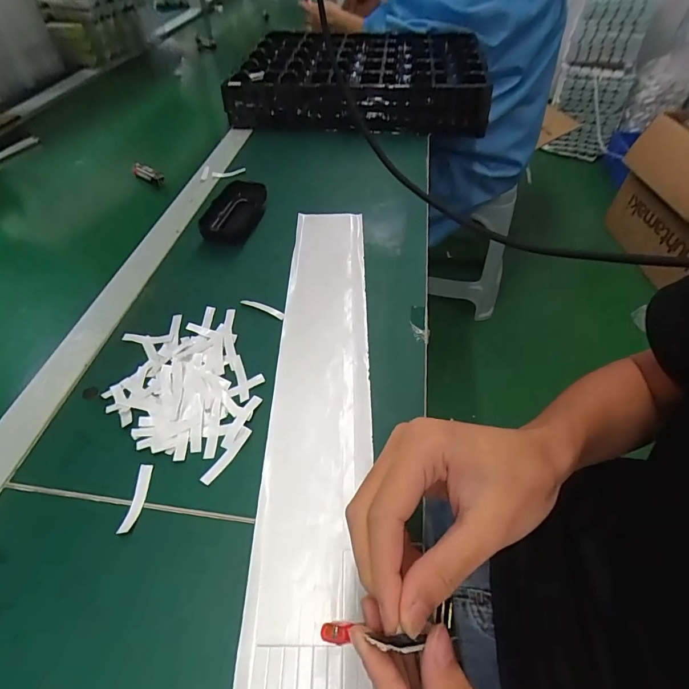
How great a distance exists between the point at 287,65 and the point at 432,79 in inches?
10.22

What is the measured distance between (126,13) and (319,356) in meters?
1.23

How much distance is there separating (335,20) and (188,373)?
1.14 meters

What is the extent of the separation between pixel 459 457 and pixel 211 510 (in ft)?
0.57

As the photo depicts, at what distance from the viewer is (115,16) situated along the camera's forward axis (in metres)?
1.01

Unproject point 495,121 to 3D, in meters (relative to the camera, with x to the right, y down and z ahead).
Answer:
(0.354, -0.520, 0.945)

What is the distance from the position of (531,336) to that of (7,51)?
5.218 feet

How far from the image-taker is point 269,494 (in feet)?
0.90

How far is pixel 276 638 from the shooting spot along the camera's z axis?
226mm

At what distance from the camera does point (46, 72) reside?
0.92 meters

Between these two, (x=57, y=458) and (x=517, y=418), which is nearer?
(x=57, y=458)

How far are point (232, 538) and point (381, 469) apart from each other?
0.451ft

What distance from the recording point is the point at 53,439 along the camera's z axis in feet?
1.02

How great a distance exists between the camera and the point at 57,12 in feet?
2.92

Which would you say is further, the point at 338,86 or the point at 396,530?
the point at 338,86

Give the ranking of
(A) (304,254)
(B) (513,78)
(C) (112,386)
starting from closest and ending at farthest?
(C) (112,386), (A) (304,254), (B) (513,78)

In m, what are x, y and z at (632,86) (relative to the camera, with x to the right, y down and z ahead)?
(1.533, -1.369, 2.149)

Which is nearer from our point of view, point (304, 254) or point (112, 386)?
point (112, 386)

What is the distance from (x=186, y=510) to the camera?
0.28 metres

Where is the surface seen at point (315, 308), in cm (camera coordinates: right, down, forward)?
(-2.9, -3.6, 40.3)

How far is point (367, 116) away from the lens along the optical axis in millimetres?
655

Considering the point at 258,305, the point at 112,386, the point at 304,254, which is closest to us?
the point at 112,386

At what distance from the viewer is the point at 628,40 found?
2.04 m
